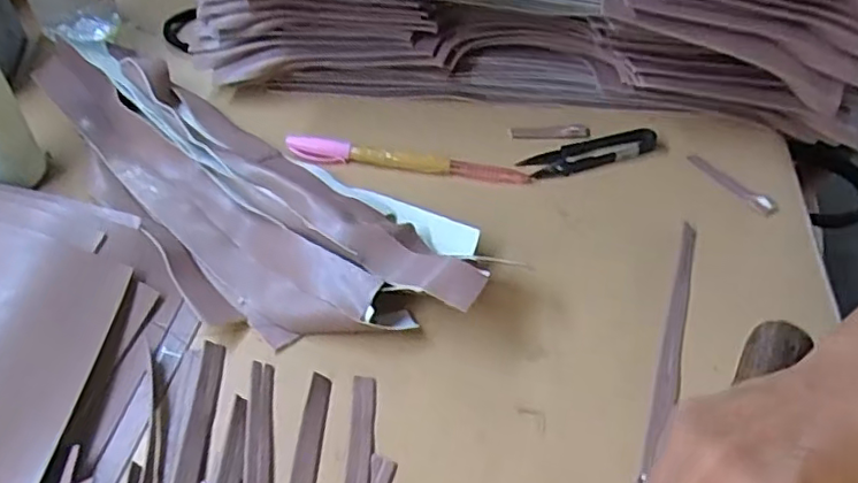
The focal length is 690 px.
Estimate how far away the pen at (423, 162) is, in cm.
45.9
